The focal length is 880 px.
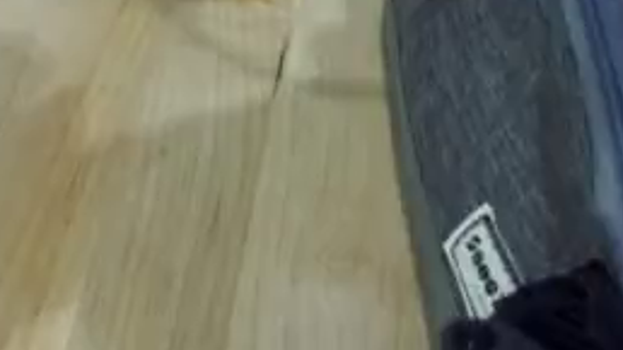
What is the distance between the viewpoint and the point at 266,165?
1.012 ft

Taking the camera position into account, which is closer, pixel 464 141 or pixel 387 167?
pixel 464 141

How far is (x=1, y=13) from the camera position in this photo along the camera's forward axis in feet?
1.17

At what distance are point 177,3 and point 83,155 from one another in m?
0.08

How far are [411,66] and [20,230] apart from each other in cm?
13.5

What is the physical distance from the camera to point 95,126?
32.1cm

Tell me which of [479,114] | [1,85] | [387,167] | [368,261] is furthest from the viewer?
[1,85]

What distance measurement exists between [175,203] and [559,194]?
0.450 ft

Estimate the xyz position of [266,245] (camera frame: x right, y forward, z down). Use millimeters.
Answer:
(-14, 287, 23)

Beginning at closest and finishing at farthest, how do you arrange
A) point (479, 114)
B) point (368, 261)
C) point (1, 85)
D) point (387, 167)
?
1. point (479, 114)
2. point (368, 261)
3. point (387, 167)
4. point (1, 85)

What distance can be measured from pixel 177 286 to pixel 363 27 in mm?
134

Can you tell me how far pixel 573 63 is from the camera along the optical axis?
0.21 m

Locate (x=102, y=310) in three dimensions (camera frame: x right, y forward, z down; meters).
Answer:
(-0.062, 0.274, 0.041)

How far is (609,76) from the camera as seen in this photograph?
0.681ft

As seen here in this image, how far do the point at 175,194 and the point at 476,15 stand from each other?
11.9 centimetres

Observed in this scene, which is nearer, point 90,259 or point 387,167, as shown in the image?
point 90,259

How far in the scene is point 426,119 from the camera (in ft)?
0.87

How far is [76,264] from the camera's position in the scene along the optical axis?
0.28 meters

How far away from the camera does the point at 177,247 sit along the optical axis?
0.29 metres

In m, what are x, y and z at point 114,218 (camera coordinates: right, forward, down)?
(-0.063, 0.296, 0.014)

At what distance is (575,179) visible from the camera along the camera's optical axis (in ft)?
0.68
